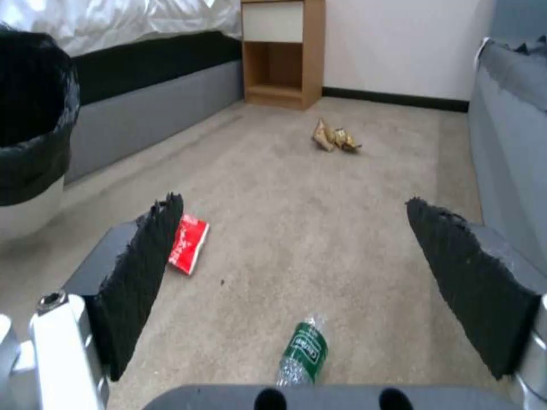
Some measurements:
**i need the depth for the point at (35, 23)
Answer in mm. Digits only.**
781

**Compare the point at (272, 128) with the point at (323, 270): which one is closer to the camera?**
point at (323, 270)

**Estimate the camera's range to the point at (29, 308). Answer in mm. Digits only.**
574

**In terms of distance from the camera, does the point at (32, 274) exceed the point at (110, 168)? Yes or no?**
no

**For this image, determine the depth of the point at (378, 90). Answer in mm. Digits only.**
1686

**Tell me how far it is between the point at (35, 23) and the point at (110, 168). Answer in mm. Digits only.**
405

